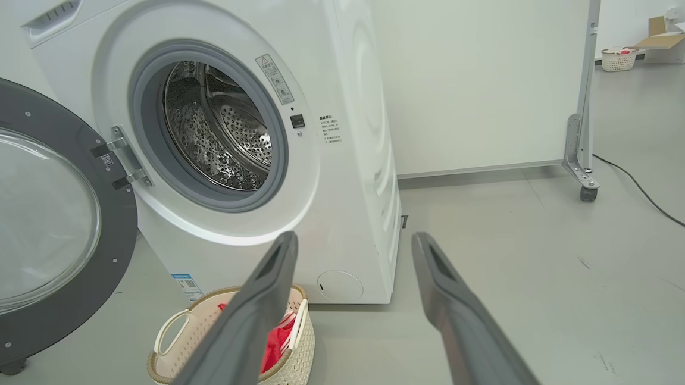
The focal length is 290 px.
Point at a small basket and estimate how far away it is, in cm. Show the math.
Position in the image: (619, 59)
Opposite edges: (602, 59), (634, 59)
Size in the image = 634 - 602 = 32 px
Actual size ~ 22.2 cm
Distance from the camera = focal length * actual size / size in the image = 290 * 22.2 / 32 = 201.2 cm
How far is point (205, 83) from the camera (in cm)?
78.7
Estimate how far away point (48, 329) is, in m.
0.45
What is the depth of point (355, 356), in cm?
57.7
